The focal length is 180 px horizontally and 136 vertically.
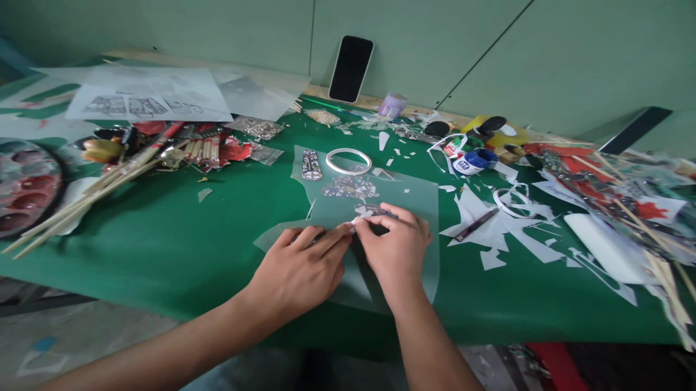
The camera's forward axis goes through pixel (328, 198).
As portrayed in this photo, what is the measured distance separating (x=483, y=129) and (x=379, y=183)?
32.9cm

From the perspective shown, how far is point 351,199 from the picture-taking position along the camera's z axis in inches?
11.39

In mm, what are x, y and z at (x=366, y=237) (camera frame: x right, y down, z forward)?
(48, 64, 220)

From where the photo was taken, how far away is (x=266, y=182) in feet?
0.923

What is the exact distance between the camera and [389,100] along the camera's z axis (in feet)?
1.380

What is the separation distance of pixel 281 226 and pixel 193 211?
12.1 centimetres

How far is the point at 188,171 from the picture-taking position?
27.2cm

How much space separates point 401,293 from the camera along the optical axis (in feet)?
0.588

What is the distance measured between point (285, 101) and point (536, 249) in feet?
1.993

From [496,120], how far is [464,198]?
0.819ft

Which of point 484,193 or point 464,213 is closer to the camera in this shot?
point 464,213

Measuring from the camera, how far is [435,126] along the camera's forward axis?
1.444ft

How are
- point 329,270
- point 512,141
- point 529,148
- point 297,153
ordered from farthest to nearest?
point 529,148
point 512,141
point 297,153
point 329,270

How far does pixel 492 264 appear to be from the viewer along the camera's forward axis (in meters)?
0.264

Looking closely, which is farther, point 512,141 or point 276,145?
point 512,141

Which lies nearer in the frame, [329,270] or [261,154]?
[329,270]

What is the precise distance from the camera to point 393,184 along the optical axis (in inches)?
12.83

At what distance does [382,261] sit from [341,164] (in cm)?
22.4

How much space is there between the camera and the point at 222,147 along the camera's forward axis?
0.304 metres

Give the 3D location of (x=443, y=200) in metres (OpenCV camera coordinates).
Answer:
(0.215, 0.003, 0.326)

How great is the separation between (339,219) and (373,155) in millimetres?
203

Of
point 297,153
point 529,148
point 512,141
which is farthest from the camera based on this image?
point 529,148

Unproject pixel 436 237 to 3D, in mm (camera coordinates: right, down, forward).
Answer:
(170, 79, 275)
